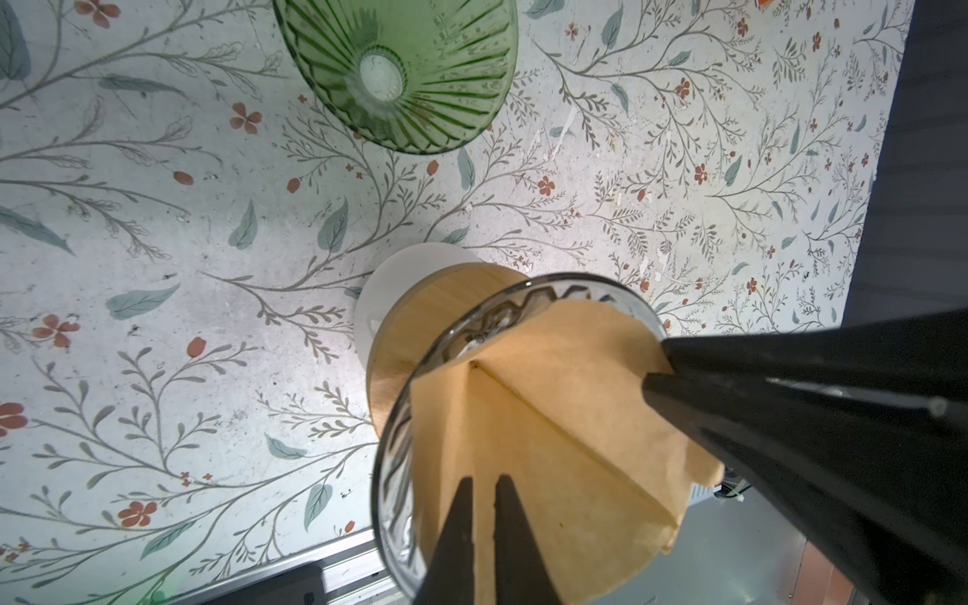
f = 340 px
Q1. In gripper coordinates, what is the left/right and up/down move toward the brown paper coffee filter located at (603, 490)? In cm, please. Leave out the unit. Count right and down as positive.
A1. [4.6, 2.9]

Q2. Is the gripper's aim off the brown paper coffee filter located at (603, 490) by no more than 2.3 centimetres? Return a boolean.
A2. False

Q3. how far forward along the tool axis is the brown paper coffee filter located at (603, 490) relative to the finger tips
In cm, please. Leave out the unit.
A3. 2.3

